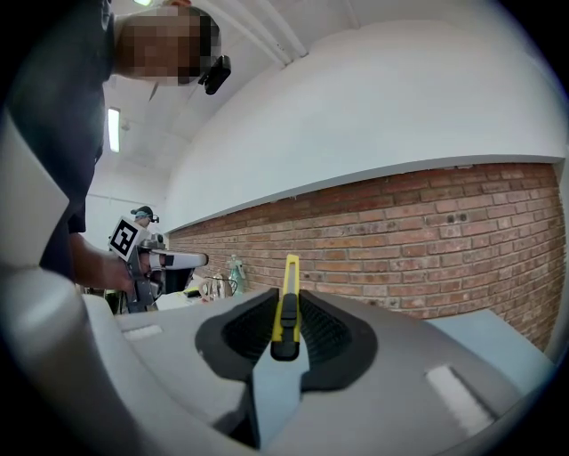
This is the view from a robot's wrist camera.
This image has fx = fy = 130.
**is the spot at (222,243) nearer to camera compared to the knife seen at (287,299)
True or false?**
False.

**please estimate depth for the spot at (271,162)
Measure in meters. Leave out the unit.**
0.74

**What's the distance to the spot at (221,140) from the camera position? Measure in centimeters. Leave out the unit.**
119

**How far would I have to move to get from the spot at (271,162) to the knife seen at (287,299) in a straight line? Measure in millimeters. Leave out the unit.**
774

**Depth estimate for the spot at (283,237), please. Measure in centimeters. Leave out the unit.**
82

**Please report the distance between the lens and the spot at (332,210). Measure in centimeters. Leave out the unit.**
66

